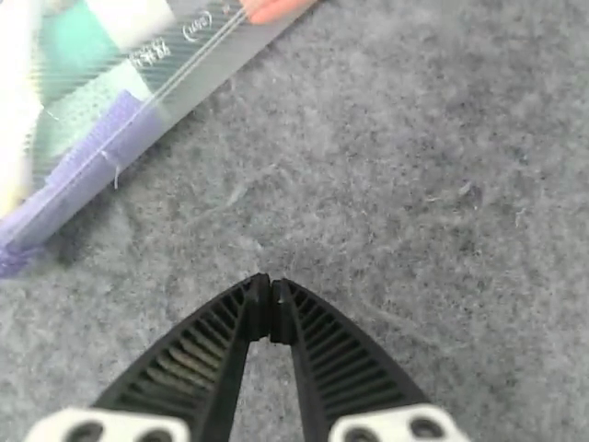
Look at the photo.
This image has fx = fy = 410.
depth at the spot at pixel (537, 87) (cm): 15.1
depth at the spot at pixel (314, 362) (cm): 9.7
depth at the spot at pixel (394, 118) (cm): 14.9
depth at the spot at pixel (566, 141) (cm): 14.8
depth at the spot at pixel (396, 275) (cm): 14.1
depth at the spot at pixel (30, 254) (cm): 14.1
